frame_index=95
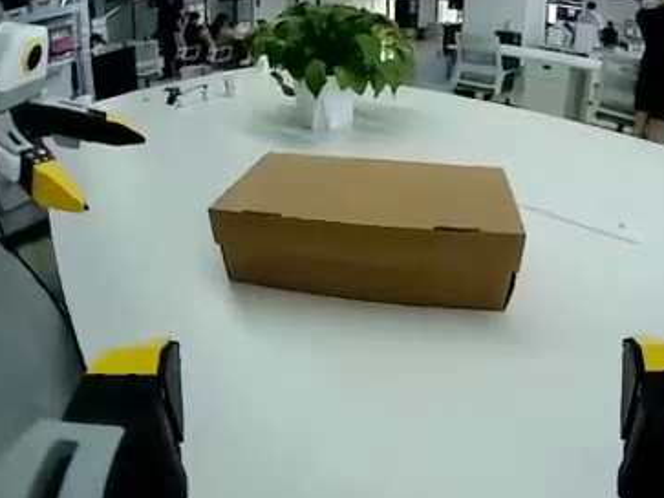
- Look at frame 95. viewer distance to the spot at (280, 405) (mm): 287
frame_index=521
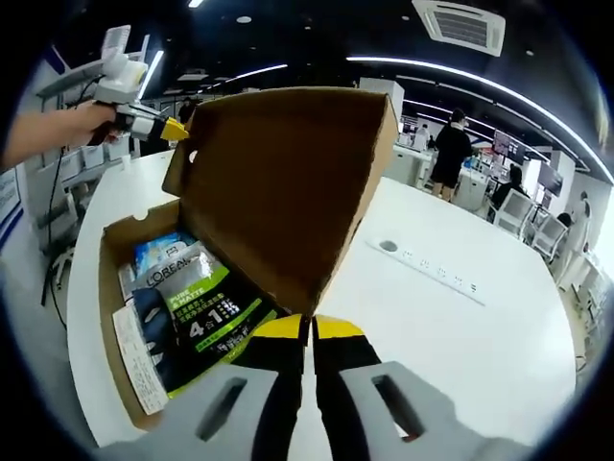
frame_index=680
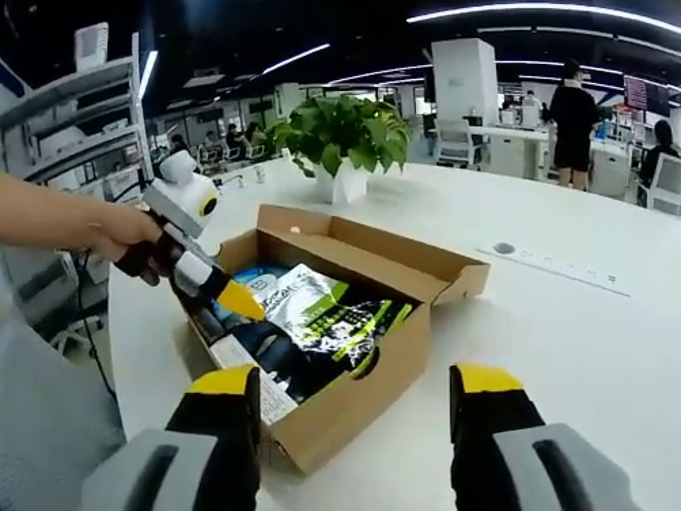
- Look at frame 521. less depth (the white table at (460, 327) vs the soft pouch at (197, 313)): soft pouch
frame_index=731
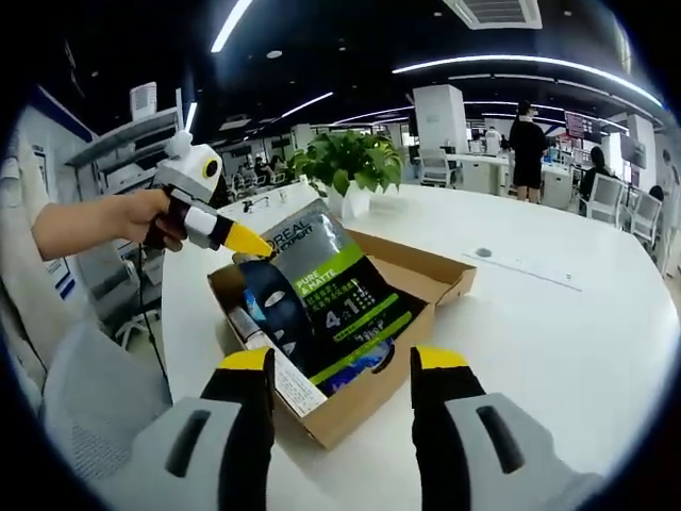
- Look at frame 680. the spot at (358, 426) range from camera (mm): 200
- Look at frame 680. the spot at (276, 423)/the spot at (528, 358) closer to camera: spot at (276, 423)
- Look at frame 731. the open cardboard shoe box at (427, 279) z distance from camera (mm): 345
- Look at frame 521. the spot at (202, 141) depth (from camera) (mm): 251
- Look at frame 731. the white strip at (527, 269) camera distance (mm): 329
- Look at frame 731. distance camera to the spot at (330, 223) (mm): 230
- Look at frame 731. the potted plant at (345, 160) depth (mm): 618
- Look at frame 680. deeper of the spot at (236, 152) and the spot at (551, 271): spot at (236, 152)
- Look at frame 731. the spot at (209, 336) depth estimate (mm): 309
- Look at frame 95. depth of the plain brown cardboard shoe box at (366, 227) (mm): 333
